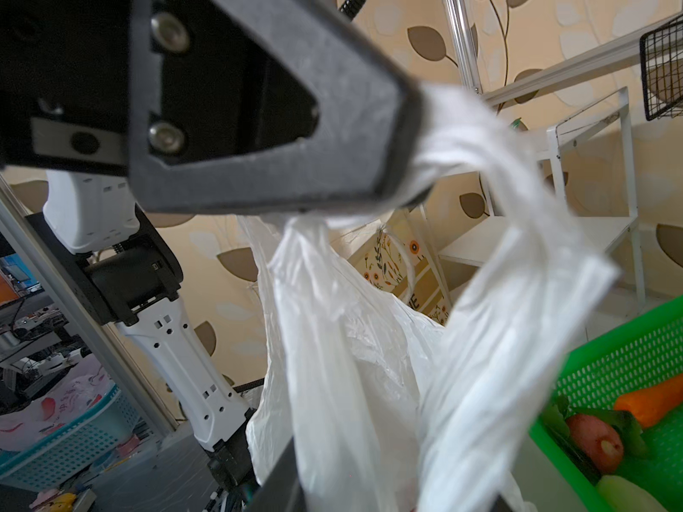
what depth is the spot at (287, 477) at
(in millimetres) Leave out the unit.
67
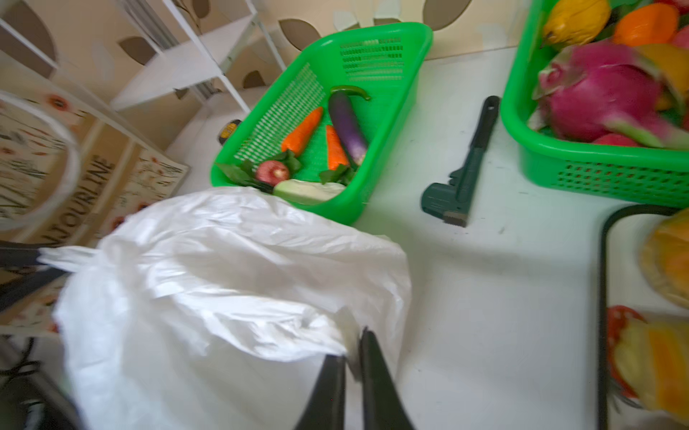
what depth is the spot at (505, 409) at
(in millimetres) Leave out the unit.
205
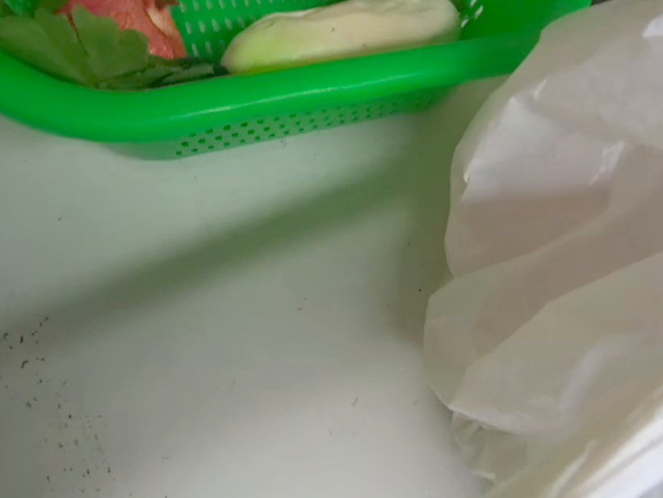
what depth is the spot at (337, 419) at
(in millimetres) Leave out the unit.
257
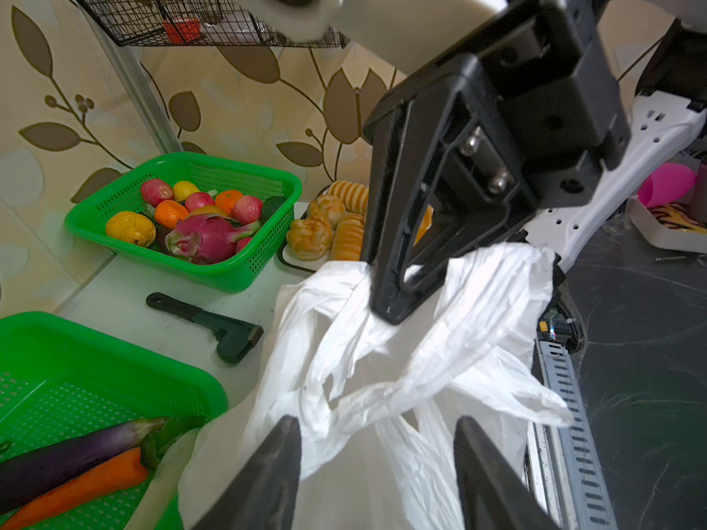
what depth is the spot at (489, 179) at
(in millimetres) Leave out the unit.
116
